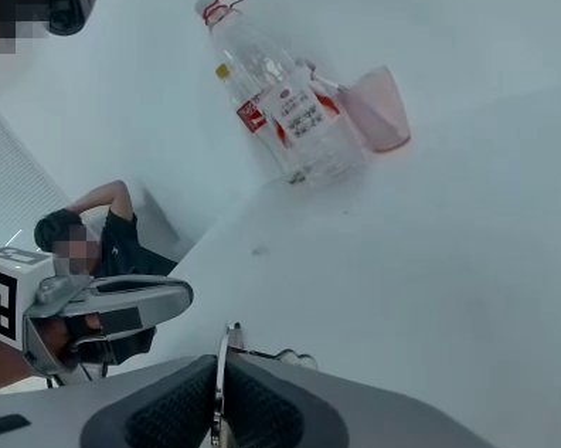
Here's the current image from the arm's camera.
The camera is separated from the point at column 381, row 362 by 10.7cm.
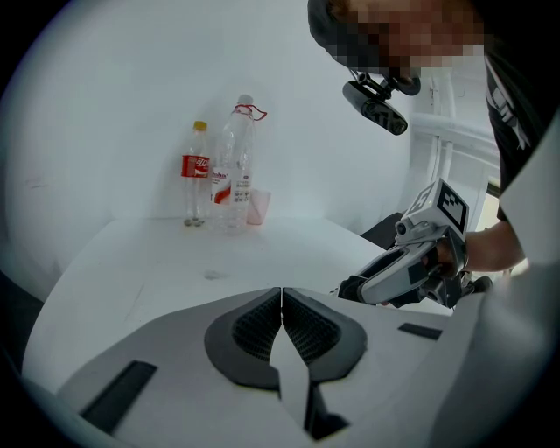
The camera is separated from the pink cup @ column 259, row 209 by 37.4cm.
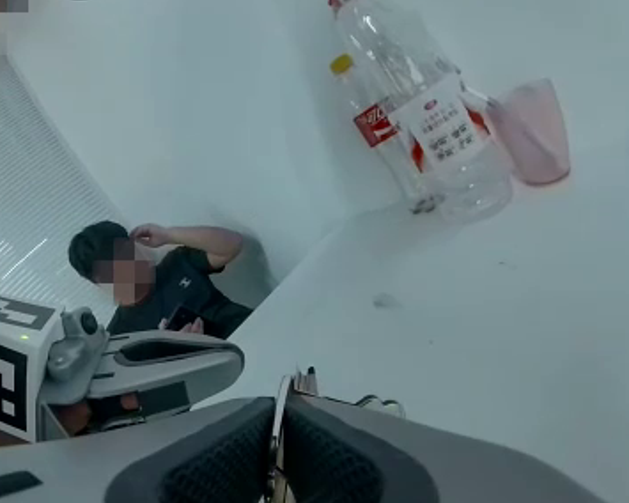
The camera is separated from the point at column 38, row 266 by 77.7cm.
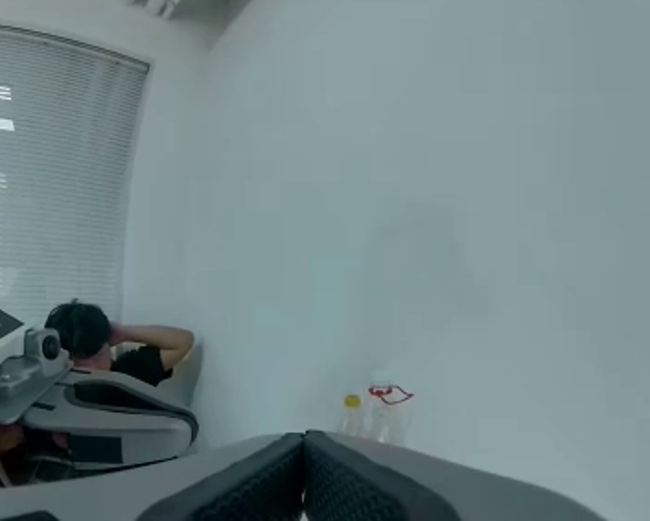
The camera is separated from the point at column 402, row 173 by 48.6cm.
